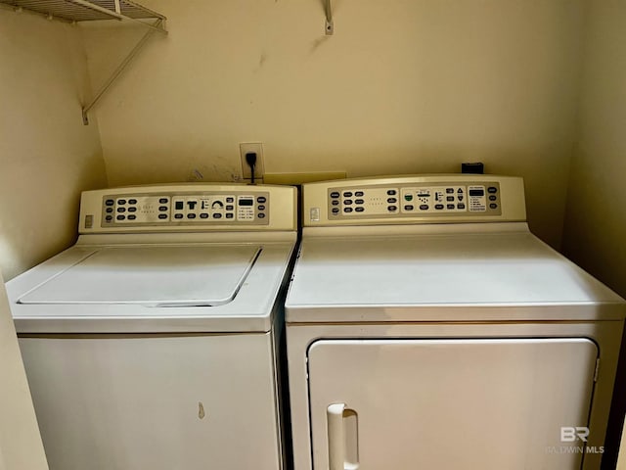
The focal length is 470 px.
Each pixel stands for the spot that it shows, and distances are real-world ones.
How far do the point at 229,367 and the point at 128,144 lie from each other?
1.08 meters

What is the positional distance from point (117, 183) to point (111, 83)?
0.37 meters

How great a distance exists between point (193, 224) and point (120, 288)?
0.40 metres

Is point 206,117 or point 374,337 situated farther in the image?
point 206,117

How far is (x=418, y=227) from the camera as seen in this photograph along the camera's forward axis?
1.50 meters

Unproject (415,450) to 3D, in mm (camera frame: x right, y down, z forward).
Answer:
(244, 515, 1115)

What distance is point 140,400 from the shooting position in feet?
3.51

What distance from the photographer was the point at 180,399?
1059 mm

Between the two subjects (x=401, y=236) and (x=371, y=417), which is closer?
(x=371, y=417)

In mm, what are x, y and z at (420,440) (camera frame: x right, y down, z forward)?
(254, 486, 1106)

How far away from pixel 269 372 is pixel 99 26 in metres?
1.37

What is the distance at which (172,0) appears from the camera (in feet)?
5.22

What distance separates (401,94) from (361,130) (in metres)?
0.18

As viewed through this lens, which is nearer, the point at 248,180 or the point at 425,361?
the point at 425,361

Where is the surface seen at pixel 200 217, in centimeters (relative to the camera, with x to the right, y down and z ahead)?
(-37, -6, 152)

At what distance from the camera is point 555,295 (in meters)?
1.03

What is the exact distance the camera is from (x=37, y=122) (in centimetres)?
141

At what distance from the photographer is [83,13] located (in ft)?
4.80

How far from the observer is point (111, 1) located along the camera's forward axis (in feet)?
4.26

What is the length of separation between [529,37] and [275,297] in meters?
1.23

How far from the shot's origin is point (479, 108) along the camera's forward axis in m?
1.63
